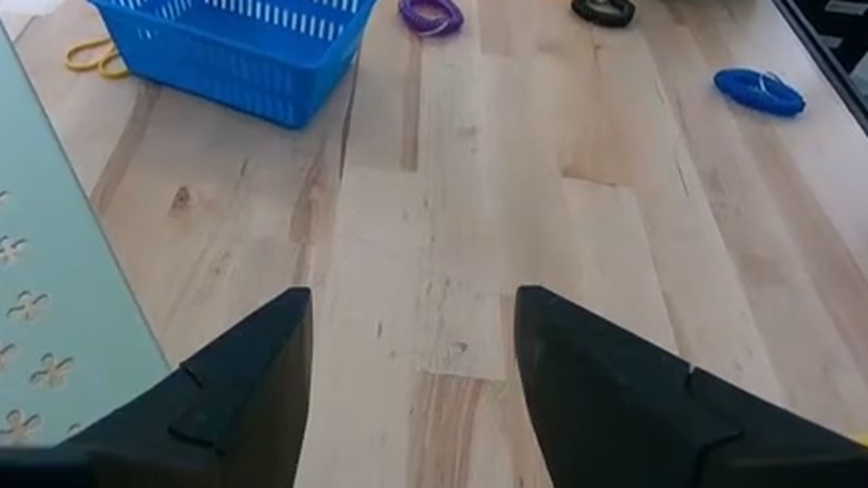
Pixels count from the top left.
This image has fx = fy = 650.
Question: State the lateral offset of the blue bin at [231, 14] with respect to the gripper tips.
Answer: Laterally, the blue bin at [231, 14] lies away from the gripper tips by 0.102 meters left.

